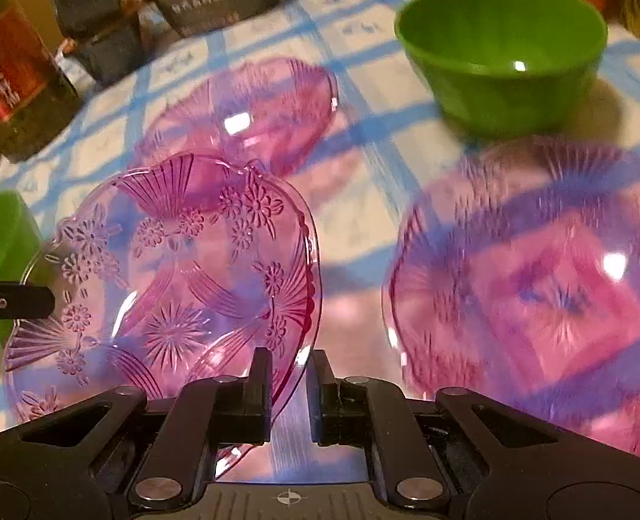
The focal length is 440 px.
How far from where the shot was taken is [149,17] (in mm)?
607

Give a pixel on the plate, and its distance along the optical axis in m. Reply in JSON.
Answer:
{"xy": [170, 282], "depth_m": 0.216}

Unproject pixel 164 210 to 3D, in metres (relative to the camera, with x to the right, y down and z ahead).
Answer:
(-0.078, -0.025, 0.216)

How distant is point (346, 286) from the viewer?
0.260 meters

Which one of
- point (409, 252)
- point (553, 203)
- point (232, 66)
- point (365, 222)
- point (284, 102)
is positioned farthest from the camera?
point (232, 66)

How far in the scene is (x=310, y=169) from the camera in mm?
327

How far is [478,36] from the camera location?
1.025ft

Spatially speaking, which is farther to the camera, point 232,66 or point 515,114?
point 232,66

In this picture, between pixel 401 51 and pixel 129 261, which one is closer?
pixel 129 261

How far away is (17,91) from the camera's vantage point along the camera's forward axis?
1.566 ft

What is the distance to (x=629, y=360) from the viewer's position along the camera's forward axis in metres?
0.183

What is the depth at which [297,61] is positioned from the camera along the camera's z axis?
348 millimetres

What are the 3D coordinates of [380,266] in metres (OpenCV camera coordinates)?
(0.035, 0.004, 0.262)

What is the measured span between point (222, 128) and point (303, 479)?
0.292m

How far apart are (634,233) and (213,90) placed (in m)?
0.355

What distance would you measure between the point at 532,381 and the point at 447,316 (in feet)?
0.186

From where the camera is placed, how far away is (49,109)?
527 millimetres

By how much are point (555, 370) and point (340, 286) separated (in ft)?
0.429
